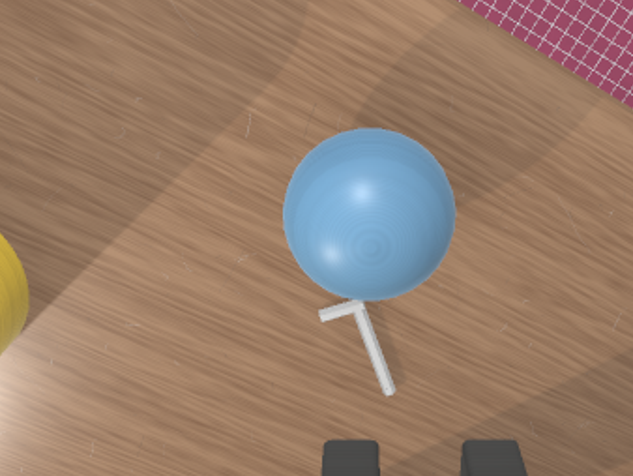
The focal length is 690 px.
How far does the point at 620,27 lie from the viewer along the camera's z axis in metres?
1.051

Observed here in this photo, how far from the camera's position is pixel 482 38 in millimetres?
276

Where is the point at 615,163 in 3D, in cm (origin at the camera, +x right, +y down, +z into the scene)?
(12.7, -3.1, 29.1)

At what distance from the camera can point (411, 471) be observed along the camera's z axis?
35.6 cm

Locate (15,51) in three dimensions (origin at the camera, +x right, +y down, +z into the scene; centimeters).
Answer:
(-11.9, -7.3, 28.7)

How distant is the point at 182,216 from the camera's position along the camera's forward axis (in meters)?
0.310

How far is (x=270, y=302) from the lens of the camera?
0.323 m

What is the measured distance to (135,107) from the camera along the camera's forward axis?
29.3 centimetres

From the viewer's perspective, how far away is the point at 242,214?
0.308m

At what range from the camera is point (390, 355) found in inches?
13.01

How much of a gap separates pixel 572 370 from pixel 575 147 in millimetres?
111
